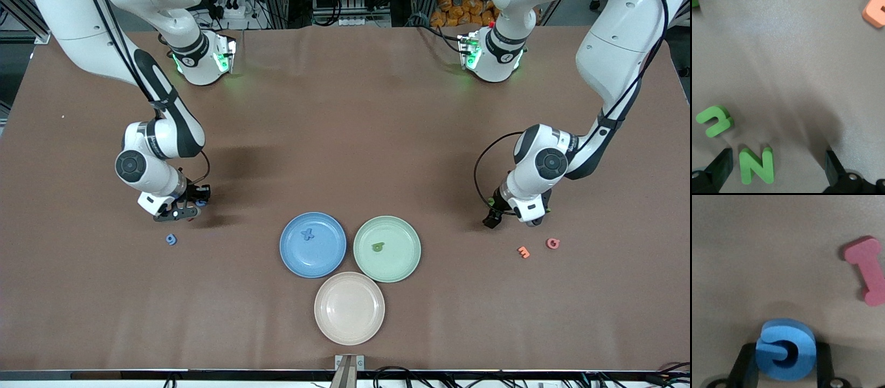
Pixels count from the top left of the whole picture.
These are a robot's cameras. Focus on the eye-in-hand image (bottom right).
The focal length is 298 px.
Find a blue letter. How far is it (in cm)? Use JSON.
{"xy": [788, 336], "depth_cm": 14.1}
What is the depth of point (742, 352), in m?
0.146
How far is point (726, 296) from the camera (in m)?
0.145
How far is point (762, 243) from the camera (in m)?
0.139
